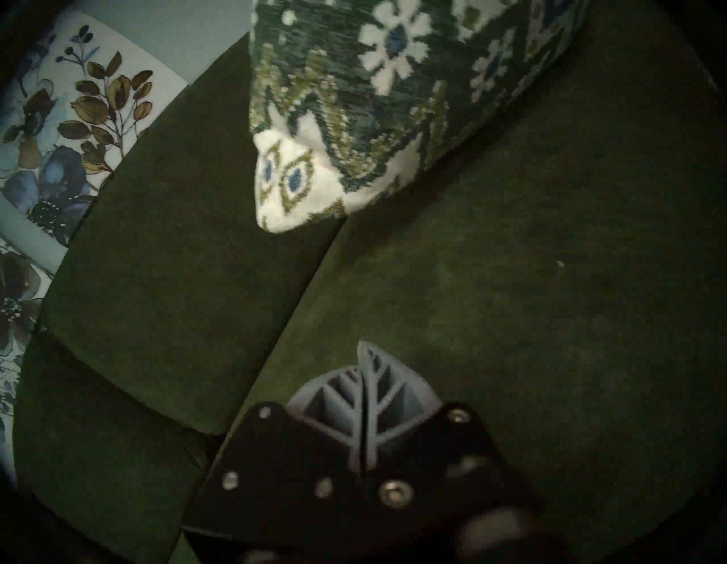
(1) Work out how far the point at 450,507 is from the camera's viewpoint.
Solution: 4.8cm from the camera.
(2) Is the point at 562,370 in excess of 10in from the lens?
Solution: no
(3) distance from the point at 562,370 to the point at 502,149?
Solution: That's roughly 20.0cm.
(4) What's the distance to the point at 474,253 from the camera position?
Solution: That's 20.8cm.
